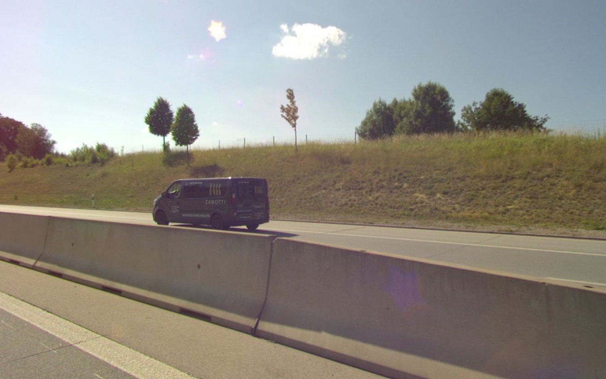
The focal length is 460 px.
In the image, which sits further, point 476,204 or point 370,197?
point 370,197

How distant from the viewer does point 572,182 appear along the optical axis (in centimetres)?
1914

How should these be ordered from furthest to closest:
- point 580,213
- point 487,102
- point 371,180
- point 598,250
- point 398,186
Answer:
point 487,102
point 371,180
point 398,186
point 580,213
point 598,250

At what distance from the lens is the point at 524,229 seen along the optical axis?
52.5 feet

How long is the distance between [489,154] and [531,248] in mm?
13517

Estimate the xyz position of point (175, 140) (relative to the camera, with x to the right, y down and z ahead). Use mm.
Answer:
(-11602, -4308, 40881)

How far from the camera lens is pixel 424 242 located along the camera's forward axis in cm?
1277

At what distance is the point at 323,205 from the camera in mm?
14167

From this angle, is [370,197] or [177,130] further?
[177,130]

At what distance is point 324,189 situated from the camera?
14.4 m

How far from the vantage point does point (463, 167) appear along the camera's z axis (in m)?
23.1

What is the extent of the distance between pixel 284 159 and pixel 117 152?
3069 cm

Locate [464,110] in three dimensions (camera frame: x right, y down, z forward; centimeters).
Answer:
(2177, -1038, 6184)

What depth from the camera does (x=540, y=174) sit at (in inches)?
802

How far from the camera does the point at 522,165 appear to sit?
70.8ft

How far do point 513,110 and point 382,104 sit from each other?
61.0 feet

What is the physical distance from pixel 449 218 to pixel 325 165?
39.0 feet

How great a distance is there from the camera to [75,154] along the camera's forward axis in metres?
69.2

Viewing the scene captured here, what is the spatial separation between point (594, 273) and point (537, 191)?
12066 mm

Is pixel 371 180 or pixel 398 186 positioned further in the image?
pixel 371 180

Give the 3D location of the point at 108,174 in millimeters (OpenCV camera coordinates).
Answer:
(-21119, -1586, 48910)

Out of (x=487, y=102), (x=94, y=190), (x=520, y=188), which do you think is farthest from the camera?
(x=487, y=102)

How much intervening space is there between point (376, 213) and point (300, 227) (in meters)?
9.11
